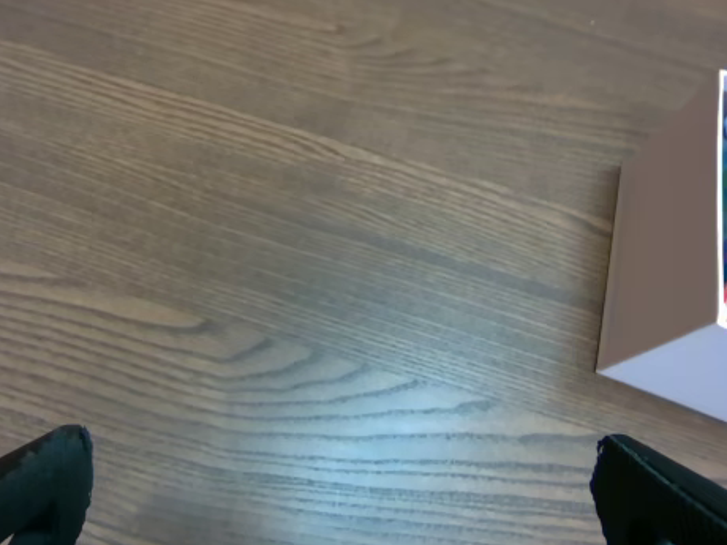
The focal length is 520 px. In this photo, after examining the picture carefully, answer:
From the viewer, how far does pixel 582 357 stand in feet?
1.119

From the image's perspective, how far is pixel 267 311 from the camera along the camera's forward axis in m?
0.317

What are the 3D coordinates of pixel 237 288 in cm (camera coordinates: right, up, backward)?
(-7.9, -1.0, -32.0)

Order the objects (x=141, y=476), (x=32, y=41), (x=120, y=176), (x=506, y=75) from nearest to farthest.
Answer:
(x=141, y=476)
(x=120, y=176)
(x=32, y=41)
(x=506, y=75)

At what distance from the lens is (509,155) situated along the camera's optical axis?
405mm

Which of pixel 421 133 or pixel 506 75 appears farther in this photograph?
pixel 506 75

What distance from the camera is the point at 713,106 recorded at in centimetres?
31.9

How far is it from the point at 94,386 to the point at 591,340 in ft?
1.021

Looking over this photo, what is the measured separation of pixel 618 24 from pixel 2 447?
59.8 cm

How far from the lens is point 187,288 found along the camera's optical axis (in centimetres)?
31.4

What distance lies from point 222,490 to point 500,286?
216mm

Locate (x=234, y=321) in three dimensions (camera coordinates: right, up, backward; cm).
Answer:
(-7.9, -3.0, -31.0)

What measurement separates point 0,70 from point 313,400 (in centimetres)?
32.7

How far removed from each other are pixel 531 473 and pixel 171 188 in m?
0.290

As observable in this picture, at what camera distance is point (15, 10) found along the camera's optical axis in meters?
0.383

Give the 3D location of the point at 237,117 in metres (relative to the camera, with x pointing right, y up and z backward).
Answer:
(-0.093, 0.114, -0.376)

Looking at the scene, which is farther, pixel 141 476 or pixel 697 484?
pixel 141 476

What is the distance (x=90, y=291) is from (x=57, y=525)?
25.0cm

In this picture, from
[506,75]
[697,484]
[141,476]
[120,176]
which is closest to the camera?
[697,484]

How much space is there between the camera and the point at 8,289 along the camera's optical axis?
295mm

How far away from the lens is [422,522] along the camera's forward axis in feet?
0.926

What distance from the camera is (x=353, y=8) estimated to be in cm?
44.6

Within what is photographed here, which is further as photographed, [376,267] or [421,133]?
[421,133]
